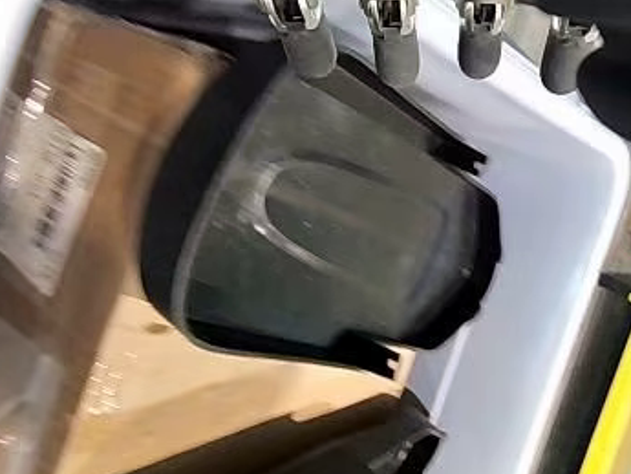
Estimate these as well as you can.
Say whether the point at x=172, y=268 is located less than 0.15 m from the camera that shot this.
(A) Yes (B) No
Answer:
B
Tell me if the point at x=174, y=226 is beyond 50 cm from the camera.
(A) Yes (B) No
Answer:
B
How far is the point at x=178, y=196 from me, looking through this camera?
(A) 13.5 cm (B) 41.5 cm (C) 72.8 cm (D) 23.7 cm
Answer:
D
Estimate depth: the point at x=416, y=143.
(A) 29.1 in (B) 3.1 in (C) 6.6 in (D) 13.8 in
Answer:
D
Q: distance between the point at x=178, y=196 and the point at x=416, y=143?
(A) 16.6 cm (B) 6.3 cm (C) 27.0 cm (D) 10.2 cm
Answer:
A
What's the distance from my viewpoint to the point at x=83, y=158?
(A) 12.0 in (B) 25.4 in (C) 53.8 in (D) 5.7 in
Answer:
A
